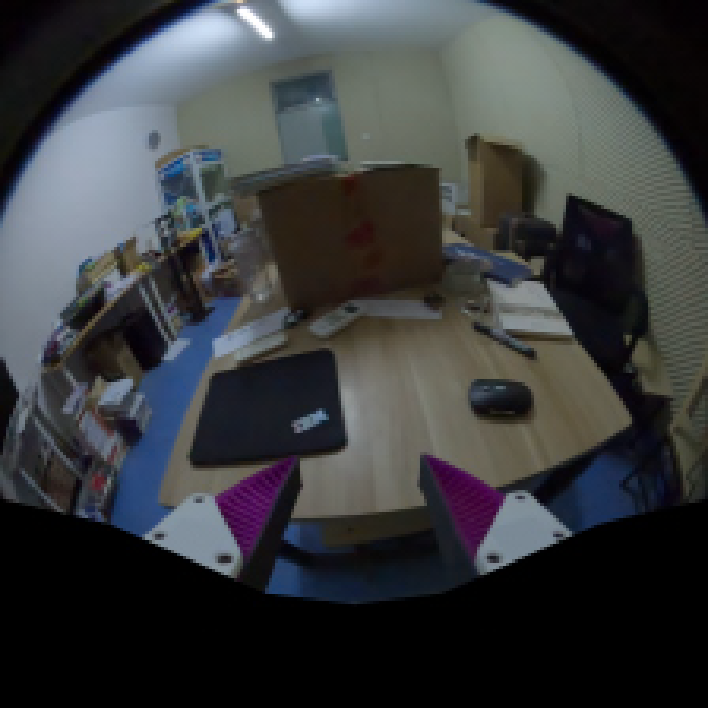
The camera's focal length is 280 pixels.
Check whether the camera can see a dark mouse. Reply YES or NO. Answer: YES
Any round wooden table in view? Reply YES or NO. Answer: YES
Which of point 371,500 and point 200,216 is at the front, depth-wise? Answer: Point 371,500, I think.
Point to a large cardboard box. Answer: 352,229
